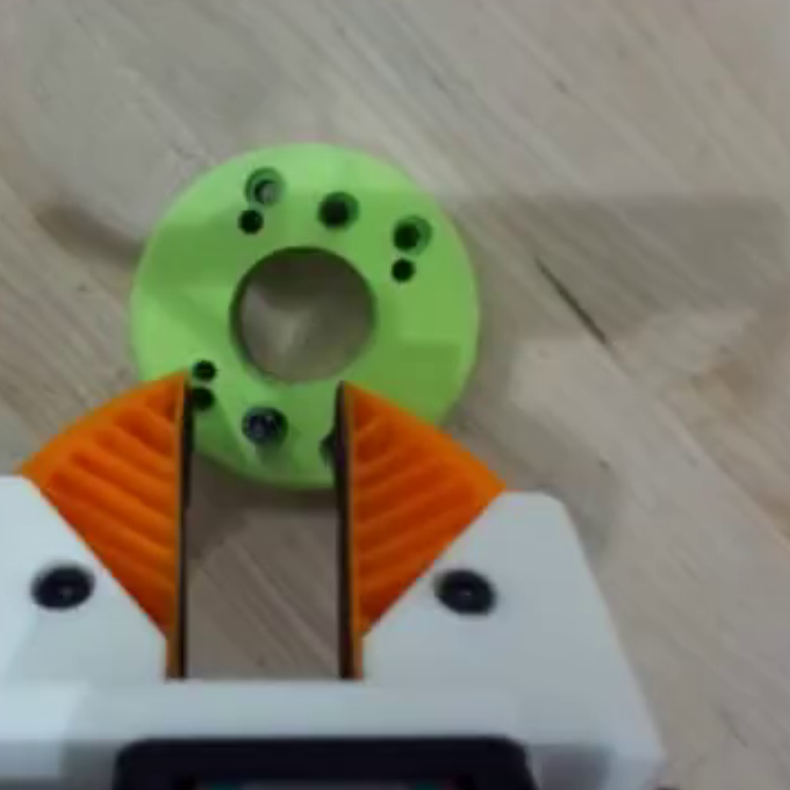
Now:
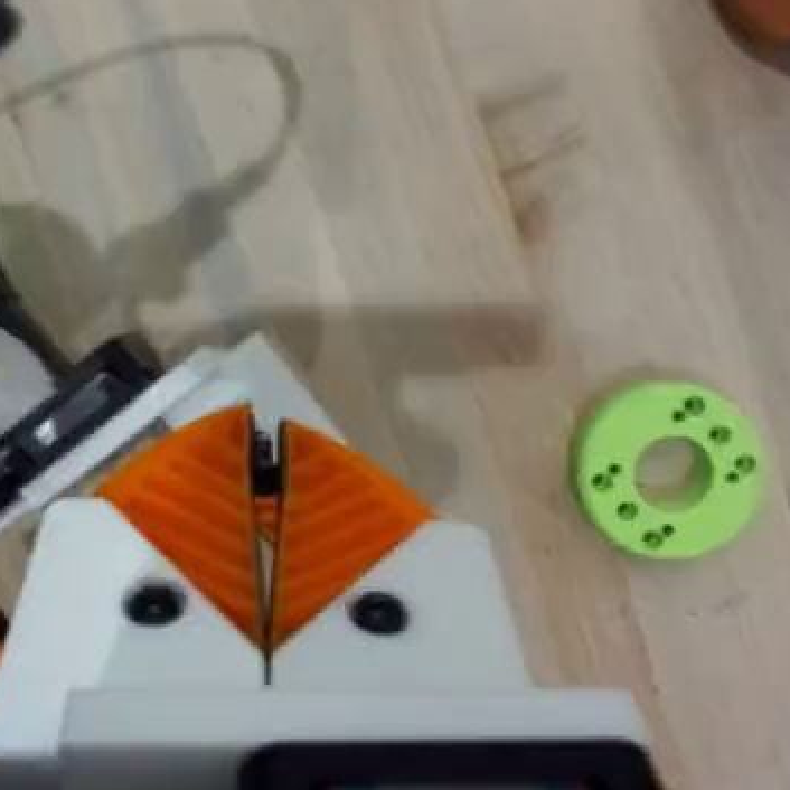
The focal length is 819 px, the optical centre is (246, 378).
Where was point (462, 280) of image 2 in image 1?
out of view
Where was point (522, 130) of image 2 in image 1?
out of view
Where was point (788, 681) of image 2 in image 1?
[704, 586]
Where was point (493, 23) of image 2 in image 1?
out of view
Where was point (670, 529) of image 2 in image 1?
hidden
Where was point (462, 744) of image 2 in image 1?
on the gripper
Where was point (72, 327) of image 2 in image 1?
out of view
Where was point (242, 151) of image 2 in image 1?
out of view
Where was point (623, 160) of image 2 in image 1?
out of view
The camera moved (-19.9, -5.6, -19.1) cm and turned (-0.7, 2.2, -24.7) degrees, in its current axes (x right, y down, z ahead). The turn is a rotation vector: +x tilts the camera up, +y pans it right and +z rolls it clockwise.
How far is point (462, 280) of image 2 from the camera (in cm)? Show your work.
In image 1: out of view, so can't triangulate
Depth ≈ 41.9 cm
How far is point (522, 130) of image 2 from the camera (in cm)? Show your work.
In image 1: out of view, so can't triangulate
Depth ≈ 41.2 cm
